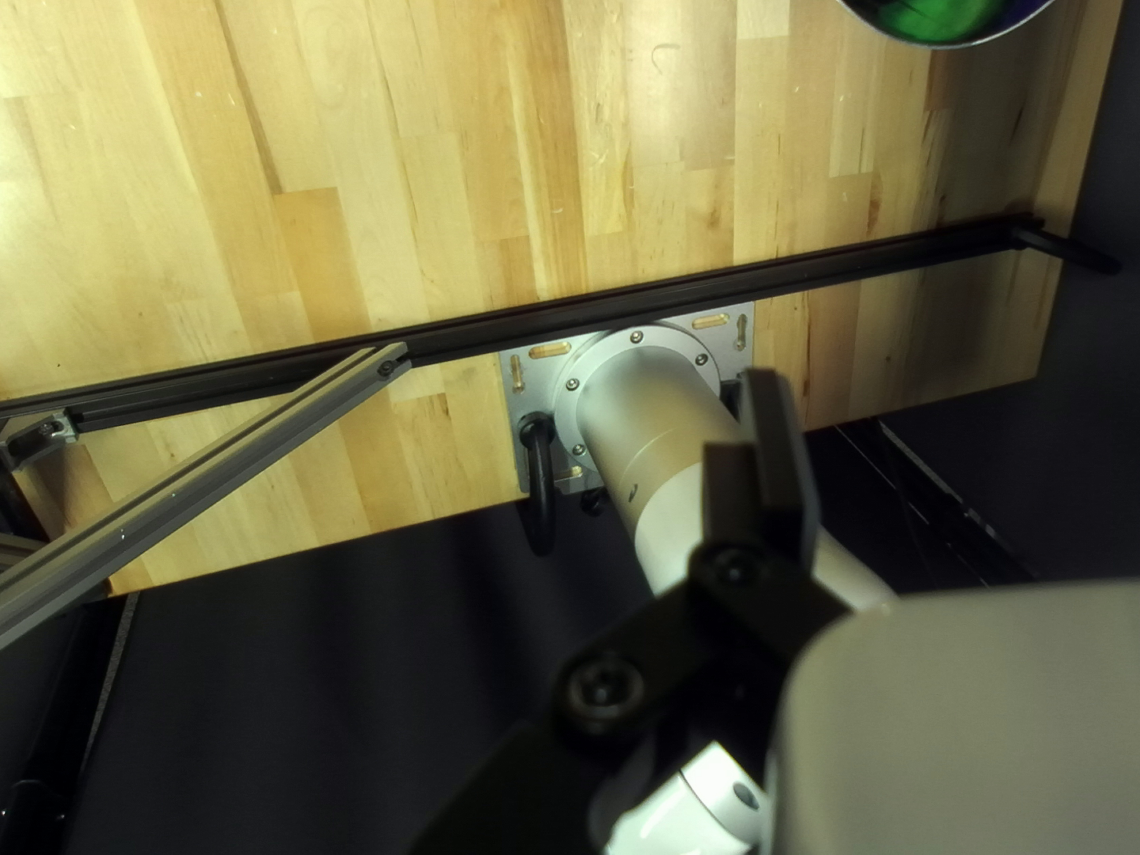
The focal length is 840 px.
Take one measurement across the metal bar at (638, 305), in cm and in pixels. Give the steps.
Real size ≈ 64.7 cm
Opposite edges: (68, 411), (1018, 236)
Size in the image = √((1018 - 68)² + (411 - 236)²) = 966 px
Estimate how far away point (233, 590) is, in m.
0.861
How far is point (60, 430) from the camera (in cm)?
47.5
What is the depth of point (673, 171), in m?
0.543
